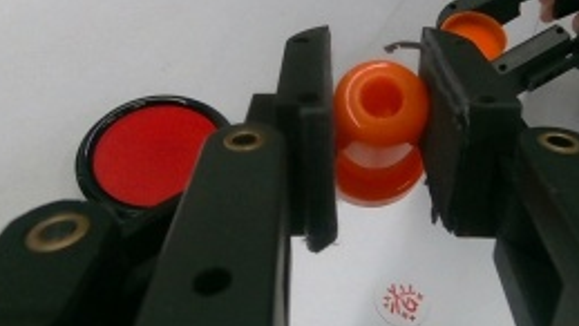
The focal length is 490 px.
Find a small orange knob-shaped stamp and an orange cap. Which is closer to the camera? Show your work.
Small orange knob-shaped stamp: at (378, 101), depth: about 10.3 cm
Orange cap: at (486, 32), depth: about 19.8 cm
Compare the depths: 10.3 < 19.8
Closer: small orange knob-shaped stamp
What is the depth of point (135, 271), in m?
0.07
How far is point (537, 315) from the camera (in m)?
0.07
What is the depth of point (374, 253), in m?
0.21
